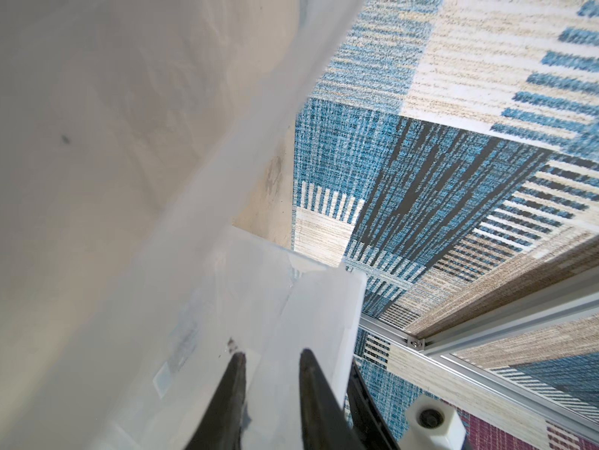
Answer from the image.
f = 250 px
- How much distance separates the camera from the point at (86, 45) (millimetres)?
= 67
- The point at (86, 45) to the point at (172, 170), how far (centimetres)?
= 5.8
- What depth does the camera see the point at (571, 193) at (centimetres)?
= 28.2
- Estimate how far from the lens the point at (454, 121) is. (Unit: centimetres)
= 26.8
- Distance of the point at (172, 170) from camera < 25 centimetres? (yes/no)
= Yes.
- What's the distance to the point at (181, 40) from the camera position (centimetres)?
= 9.7
